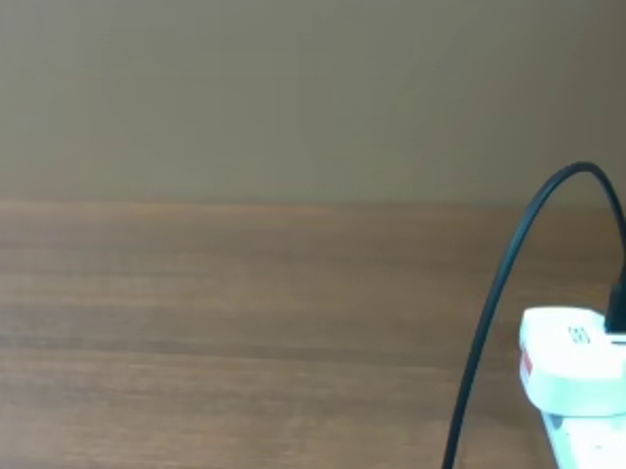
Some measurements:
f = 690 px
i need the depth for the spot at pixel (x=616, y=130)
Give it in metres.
0.595 m

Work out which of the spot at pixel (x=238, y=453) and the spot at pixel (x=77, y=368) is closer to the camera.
the spot at pixel (x=238, y=453)

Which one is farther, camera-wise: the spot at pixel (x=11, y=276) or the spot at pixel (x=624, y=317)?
the spot at pixel (x=11, y=276)

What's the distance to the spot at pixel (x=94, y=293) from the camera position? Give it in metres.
0.497 m

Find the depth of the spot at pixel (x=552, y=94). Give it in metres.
0.584 m

